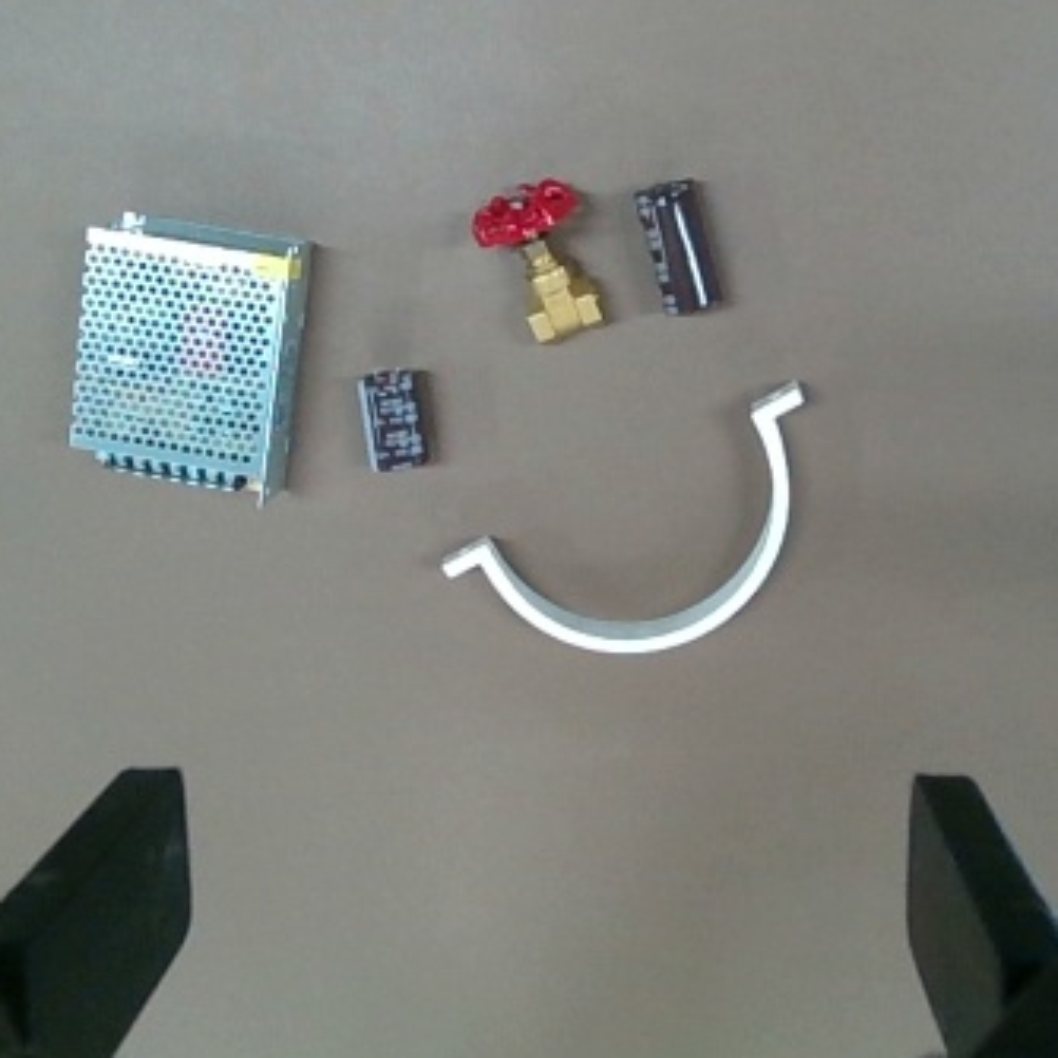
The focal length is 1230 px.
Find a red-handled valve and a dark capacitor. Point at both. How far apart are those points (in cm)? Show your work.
Red-handled valve: at (543, 261), depth: about 58.5 cm
Dark capacitor: at (679, 239), depth: about 58.1 cm
Gap in the image plane: about 6.5 cm
Depth gap = 58.5 - 58.1 = 0.4 cm
Total distance = sqrt(gap in the image plane^2 + depth gap^2) = sqrt(6.5^2 + 0.4^2) = 6.5 cm
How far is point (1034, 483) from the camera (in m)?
0.618
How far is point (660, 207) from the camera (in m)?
0.580
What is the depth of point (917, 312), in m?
0.607
